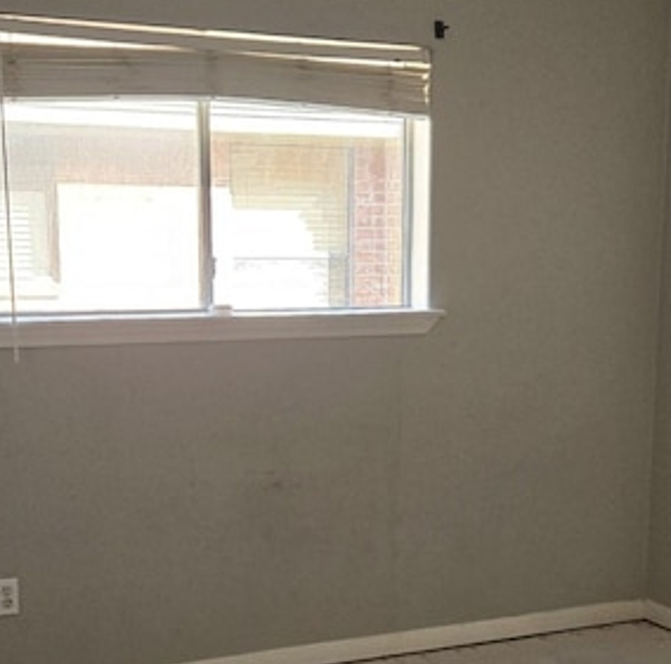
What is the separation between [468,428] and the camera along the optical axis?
346 centimetres

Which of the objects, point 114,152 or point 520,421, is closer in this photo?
point 114,152

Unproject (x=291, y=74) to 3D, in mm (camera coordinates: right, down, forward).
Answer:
(-140, -830, 3011)

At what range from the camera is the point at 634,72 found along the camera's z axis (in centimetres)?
339

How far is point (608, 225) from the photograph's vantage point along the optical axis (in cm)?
348

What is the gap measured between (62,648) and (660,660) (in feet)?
6.48

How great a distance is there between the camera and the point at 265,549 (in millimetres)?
3309

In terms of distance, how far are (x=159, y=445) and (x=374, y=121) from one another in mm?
1260

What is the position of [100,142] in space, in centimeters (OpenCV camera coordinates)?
(-72, -59, 295)

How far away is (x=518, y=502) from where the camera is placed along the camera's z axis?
3.57m

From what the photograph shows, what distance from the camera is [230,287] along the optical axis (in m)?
3.16

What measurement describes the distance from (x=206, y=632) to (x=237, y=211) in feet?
4.44

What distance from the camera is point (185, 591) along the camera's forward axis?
325cm

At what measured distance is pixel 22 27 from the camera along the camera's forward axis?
108 inches

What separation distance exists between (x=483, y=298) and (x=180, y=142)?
1.17 meters

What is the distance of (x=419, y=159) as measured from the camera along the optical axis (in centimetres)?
326

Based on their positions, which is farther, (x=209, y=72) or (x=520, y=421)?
(x=520, y=421)

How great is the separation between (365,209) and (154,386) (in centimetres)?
90

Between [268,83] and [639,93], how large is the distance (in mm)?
1411

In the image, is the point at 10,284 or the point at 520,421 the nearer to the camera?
the point at 10,284

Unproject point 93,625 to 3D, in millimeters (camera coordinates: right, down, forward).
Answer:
(-738, 880, 3174)
